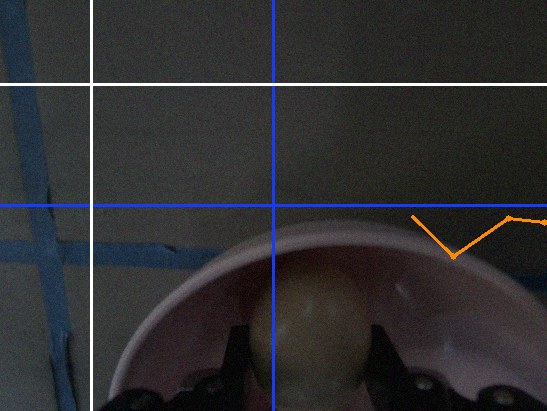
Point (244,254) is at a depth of 117 mm.
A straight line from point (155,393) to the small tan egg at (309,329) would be 47 mm long.
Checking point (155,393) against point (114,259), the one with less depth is point (155,393).
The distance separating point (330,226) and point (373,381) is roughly 54 mm.
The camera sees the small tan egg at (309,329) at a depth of 121 mm.
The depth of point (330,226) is 133 mm.
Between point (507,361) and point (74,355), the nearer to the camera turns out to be point (507,361).
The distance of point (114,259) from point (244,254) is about 69 mm.
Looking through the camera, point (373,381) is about 132 mm away.
